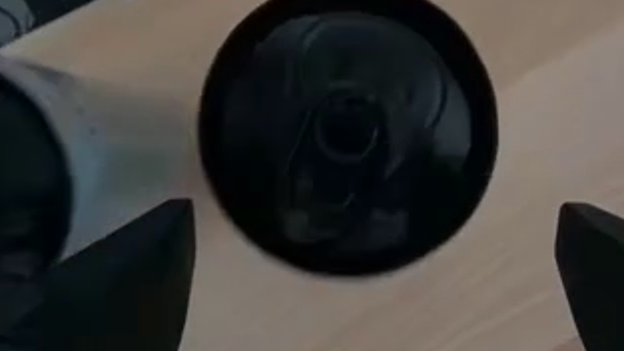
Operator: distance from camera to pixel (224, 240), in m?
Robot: I'd estimate 0.27 m.
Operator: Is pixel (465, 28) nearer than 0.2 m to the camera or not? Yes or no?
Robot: No.
